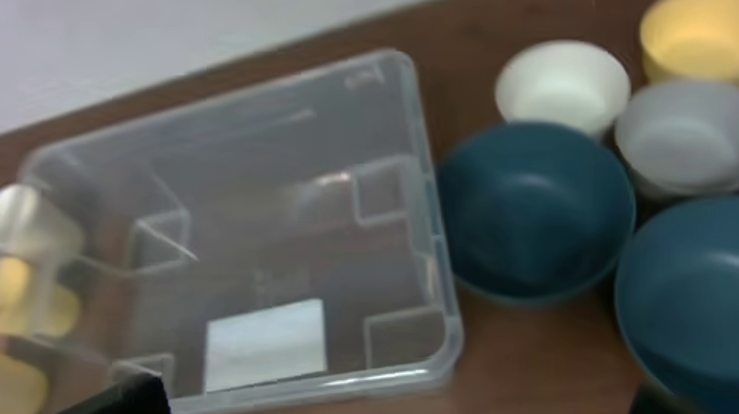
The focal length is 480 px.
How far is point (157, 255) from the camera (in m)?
0.54
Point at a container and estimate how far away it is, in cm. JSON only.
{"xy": [255, 277], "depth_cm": 49.3}
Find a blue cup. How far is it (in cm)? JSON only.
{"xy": [534, 187], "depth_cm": 45.9}
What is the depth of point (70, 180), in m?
0.48
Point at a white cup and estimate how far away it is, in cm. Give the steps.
Position in the image: (564, 84)
Endpoints: (501, 72), (629, 96)
Size in pixels = sqrt((629 - 501)**2 + (96 - 72)**2) = 130 px
Real size ~ 12.3 cm
Depth = focal length * real size / size in pixels = 480 * 12.3 / 130 = 45.4 cm
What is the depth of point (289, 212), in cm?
51.9
